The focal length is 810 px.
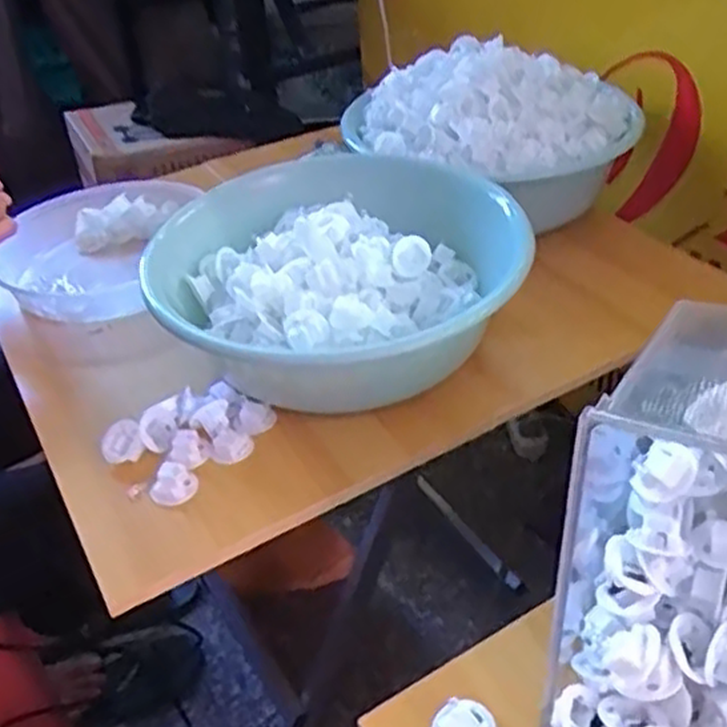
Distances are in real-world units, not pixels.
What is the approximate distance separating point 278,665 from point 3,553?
15.78 inches

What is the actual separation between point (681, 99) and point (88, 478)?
71.8cm

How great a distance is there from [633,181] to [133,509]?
684mm

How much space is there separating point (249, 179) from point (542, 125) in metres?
0.277

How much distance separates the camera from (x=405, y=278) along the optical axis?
63.7 centimetres

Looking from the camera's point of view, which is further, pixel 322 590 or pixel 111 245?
pixel 322 590

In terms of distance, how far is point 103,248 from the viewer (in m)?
0.842

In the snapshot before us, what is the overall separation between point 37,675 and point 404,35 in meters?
1.014

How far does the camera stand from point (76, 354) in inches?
29.01

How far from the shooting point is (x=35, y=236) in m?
0.868

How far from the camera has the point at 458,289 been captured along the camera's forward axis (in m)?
0.690

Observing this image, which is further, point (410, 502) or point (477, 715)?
point (410, 502)

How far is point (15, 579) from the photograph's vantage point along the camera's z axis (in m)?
0.800

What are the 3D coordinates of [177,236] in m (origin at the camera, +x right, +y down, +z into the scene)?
(-0.157, -0.108, 0.688)

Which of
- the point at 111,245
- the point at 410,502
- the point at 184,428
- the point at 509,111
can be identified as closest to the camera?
the point at 184,428

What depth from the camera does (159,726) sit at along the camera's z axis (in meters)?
0.995

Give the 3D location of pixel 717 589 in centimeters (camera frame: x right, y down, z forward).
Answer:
(17.8, 11.4, 40.2)

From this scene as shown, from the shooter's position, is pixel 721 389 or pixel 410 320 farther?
pixel 410 320

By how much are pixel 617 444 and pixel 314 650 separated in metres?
0.700

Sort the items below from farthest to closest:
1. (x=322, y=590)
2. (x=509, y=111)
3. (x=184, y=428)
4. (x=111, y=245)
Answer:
(x=322, y=590)
(x=111, y=245)
(x=509, y=111)
(x=184, y=428)

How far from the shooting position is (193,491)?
1.874 feet

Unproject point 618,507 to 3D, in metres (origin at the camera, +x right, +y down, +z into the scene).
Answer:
(0.146, 0.083, 0.457)

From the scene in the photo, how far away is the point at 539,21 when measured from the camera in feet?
4.048
